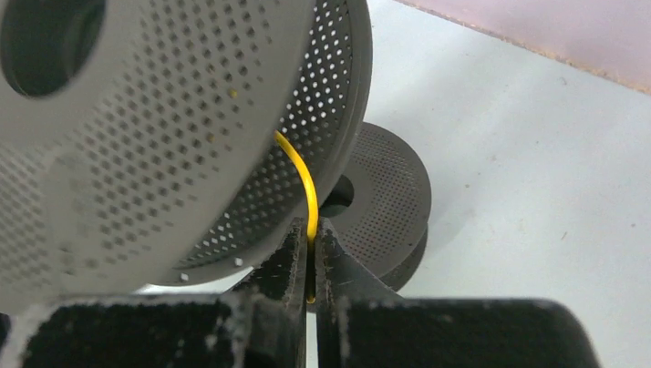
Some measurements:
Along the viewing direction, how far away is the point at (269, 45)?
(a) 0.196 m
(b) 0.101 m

b

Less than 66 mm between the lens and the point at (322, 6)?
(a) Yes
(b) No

b

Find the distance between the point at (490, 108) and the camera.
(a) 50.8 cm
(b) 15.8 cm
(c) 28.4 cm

a

